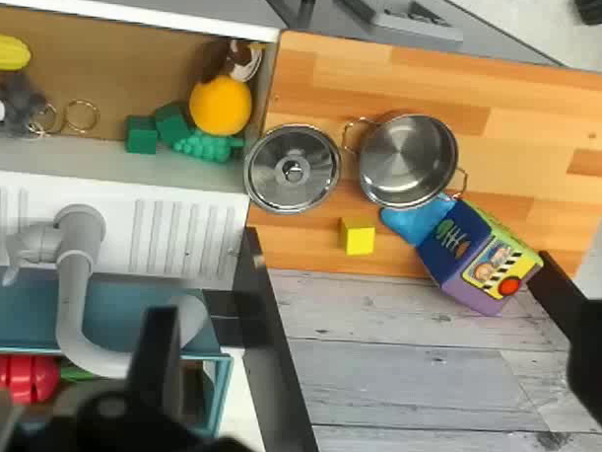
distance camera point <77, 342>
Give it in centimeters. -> The distance between the lens and point <77, 342> is 52.3 centimetres.
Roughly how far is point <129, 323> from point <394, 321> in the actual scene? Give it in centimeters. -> As the crow flies, point <129, 323> to point <394, 321> is 26.4 centimetres.
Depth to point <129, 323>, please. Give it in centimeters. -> Along the camera's viewing axis, point <129, 323> is 61.5 centimetres out.
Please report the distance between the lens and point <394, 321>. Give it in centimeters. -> The estimated depth of point <394, 321> from the camera is 72.3 centimetres.
